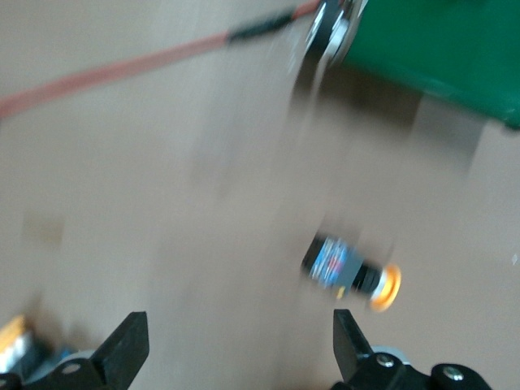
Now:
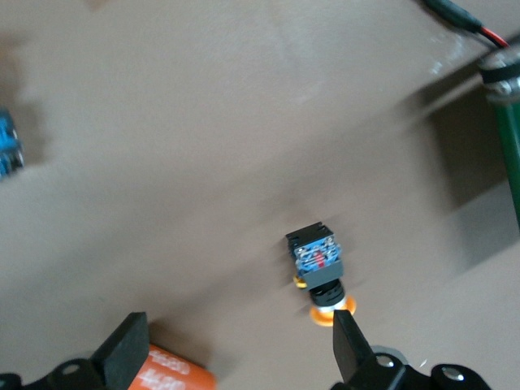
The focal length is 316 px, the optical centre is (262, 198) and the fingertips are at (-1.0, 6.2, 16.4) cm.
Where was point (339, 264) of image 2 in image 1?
[353, 253]
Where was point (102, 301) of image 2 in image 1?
out of view
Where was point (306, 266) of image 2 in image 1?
[329, 276]
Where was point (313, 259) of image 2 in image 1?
[329, 267]
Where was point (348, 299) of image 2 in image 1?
[389, 269]
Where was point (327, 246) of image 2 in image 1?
[331, 248]
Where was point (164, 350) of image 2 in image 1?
out of view
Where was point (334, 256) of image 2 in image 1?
[343, 250]
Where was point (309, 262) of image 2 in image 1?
[328, 272]
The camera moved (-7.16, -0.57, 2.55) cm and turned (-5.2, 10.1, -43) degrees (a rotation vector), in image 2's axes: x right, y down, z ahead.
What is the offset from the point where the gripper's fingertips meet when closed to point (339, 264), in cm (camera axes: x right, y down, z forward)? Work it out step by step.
Same point in image 1: (353, 253)
Lens distortion: small
With the camera's turn undone = (353, 253) rotated by (5.2, -10.1, 43) degrees = (250, 251)
Disparity in x = 250 - 339 = -89 px
Pixels from centre = 250 - 262 = -12 px
Depth = (focal length * move right - pixels from centre * move ahead) / disparity = (316 * (-7.16) - (-12) * 2.55) / (-89) = (-2262.56 - (-30.6)) / (-89) = -2231.96 / (-89) = 25.1 cm
Right of the camera = (x - centre x) * depth / focal length = (339 - 262) * 25.1 / 316 = 6.1 cm
Down from the camera = (y - centre y) * depth / focal length = (264 - 198) * 25.1 / 316 = 5.2 cm
From the fingertips = (right, down, depth) - fingertips = (6.1, 5.2, 25.1) - (-1.0, 6.2, 16.4) = (7.1, -1.0, 8.7) cm
Between the fingers? no
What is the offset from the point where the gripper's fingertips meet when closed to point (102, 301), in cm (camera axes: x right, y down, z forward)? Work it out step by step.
Same point in image 1: out of view, so can't triangulate
Depth ≈ 24.7 cm
Right of the camera ≈ -12.6 cm
Down from the camera ≈ 8.2 cm
From the fingertips = (right, down, depth) - fingertips = (-12.6, 8.2, 24.7) - (-1.0, 6.2, 16.4) = (-11.6, 2.0, 8.3) cm
Between the fingers? no
